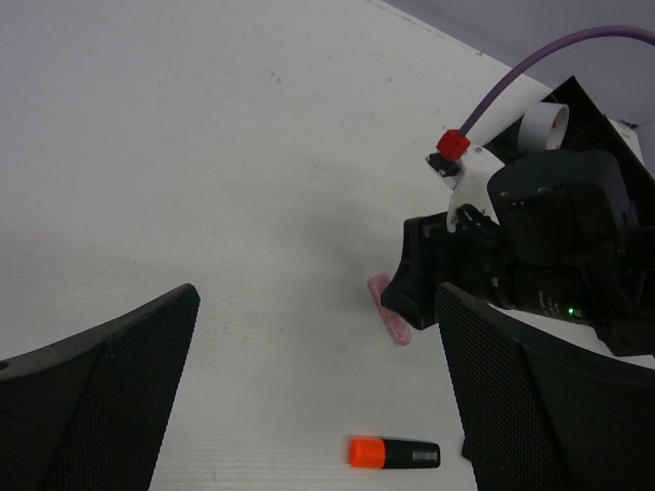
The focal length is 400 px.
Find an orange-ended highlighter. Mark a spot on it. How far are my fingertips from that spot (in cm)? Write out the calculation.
Where the fingertips would meet: pixel (311, 314), depth: about 14.8 cm
Orange-ended highlighter: pixel (369, 452), depth: about 38.3 cm
Forward = object depth - fingertip depth = 38.3 - 14.8 = 23.5 cm
Right of the fingertips: about 4.3 cm
Down from the fingertips: about 17.3 cm
Distance = sqrt(forward^2 + right^2 + down^2) = sqrt(23.5^2 + 4.3^2 + 17.3^2) = 29.5 cm
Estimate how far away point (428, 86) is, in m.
0.620
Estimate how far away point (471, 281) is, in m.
0.319
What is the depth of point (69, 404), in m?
0.082
